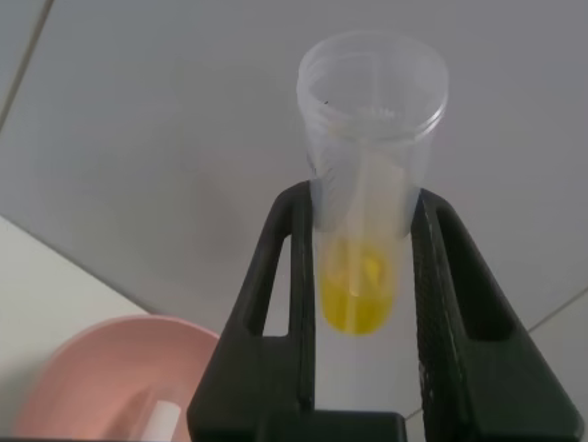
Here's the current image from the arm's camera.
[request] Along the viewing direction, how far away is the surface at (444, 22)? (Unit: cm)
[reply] Around 24.0 cm.
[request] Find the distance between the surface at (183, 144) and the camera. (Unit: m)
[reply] Around 0.301 m.
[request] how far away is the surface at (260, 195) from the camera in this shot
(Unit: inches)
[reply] Around 12.1 in.
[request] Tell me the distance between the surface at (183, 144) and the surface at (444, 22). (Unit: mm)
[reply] Around 182 mm.
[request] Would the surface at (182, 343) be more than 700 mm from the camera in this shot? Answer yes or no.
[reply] No.
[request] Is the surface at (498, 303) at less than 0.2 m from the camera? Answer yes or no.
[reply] Yes.
